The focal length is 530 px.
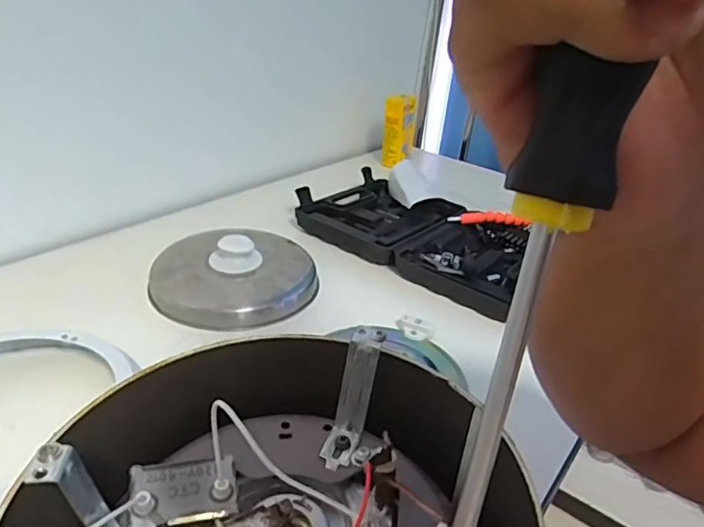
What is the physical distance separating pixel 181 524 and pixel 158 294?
367mm

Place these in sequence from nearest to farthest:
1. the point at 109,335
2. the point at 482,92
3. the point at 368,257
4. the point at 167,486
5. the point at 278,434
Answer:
the point at 482,92
the point at 167,486
the point at 278,434
the point at 109,335
the point at 368,257

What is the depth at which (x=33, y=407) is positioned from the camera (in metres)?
0.437

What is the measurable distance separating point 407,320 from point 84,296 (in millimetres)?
347

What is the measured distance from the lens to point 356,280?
0.649 meters

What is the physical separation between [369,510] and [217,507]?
2.80 inches

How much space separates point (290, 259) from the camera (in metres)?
0.635

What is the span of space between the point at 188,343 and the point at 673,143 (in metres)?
0.479

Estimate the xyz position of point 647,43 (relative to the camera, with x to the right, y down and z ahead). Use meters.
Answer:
(0.049, -0.037, 0.087)

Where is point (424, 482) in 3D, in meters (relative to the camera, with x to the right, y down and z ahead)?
(0.040, 0.120, 0.289)

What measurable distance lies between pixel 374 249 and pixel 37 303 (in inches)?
14.94

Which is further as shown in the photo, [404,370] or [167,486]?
[404,370]

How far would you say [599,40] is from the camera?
89mm

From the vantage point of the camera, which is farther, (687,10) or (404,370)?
(404,370)

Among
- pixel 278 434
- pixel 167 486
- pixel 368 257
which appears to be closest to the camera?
pixel 167 486

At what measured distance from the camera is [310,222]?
2.433 feet

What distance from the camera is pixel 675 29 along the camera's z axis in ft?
0.278

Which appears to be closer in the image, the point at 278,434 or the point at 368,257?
the point at 278,434

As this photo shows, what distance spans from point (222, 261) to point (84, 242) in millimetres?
198

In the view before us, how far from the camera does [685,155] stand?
0.381 feet

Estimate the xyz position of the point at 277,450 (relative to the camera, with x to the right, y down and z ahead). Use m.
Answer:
(-0.039, 0.098, 0.279)

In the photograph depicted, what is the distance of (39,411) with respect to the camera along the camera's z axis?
16.92 inches

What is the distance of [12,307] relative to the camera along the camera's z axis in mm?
548
